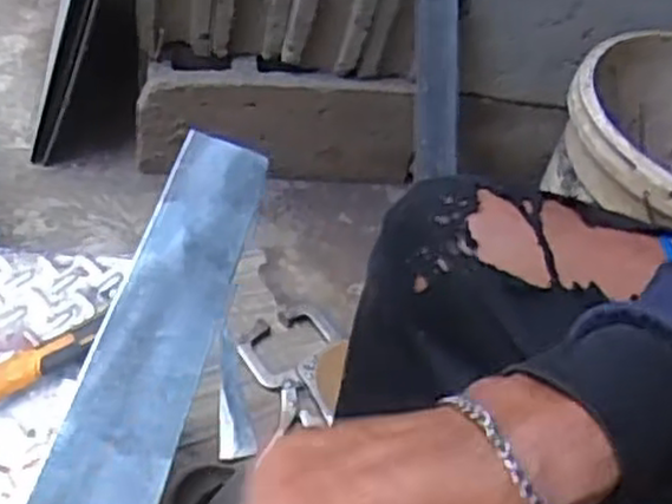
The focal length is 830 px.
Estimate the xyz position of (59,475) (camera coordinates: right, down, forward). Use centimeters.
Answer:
(-10.9, 8.6, 33.0)

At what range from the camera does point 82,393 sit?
35.0 centimetres

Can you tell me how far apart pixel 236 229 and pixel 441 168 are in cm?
67.5

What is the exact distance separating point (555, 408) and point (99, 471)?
0.17 m

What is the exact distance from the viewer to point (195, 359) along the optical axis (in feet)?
1.25

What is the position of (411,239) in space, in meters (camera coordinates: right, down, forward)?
(0.042, -0.010, 0.494)

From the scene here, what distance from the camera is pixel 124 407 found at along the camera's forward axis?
1.166 feet

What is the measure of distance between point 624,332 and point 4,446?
0.45 m

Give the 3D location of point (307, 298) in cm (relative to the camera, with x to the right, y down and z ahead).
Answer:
(-4.1, 5.7, 111.9)

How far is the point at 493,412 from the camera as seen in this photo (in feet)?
1.01

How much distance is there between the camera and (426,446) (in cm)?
29.4

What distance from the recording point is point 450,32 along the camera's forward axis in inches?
39.73

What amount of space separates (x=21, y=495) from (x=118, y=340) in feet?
0.91

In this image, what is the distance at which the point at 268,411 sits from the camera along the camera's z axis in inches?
39.31

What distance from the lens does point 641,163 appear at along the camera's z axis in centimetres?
87.0

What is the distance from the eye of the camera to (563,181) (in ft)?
3.34

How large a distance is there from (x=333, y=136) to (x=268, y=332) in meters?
0.30
